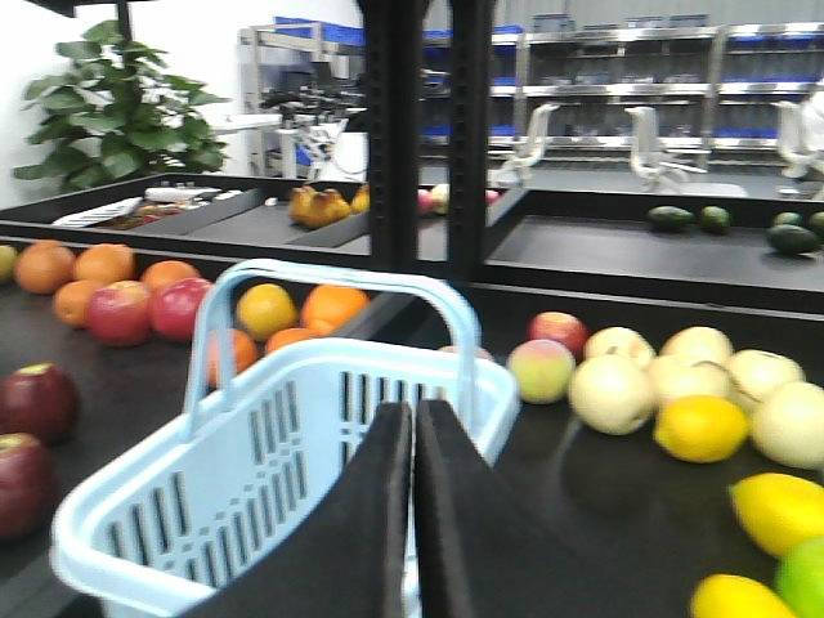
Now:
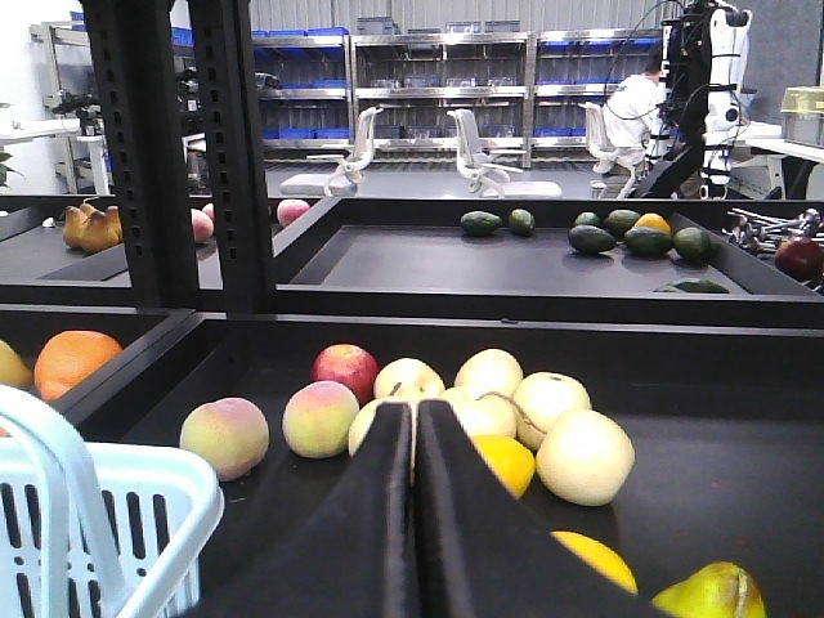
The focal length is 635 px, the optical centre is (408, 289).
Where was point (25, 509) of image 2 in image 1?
[358, 392]
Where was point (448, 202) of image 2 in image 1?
[637, 197]
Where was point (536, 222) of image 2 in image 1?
[733, 219]
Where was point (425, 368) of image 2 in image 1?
[637, 337]
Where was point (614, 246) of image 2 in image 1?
[817, 248]
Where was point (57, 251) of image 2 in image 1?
[284, 226]
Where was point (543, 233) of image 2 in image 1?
[737, 232]
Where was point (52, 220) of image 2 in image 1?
[274, 200]
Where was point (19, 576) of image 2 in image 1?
[344, 443]
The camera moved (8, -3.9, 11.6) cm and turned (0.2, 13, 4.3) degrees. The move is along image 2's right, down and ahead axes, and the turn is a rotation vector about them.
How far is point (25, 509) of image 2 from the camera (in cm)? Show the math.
In image 1: (358, 392)
Lens distortion: small
Without the rotation = (358, 392) rotated by (-0.2, -13, -4.3) degrees = (216, 408)
Disparity in x = 216 - 25 = 191 px
Pixels from centre = 216 - 408 = -192 px
Depth = (focal length * move right - pixels from centre * move ahead) / disparity = (635 * 8 - (-192) * 11.6) / 191 = (5080 - (-2227.2)) / 191 = 7307.2 / 191 = 38.3 cm
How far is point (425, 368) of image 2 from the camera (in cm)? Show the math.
In image 1: (637, 337)
Lens distortion: small
Without the rotation = (637, 337) rotated by (-0.2, -13, -4.3) degrees = (487, 325)
Disparity in x = 487 - 425 = 62 px
Pixels from centre = 487 - 408 = 79 px
Depth = (focal length * move right - pixels from centre * move ahead) / disparity = (635 * 8 - 79 * 11.6) / 62 = (5080 - 916.4) / 62 = 4163.6 / 62 = 67.2 cm
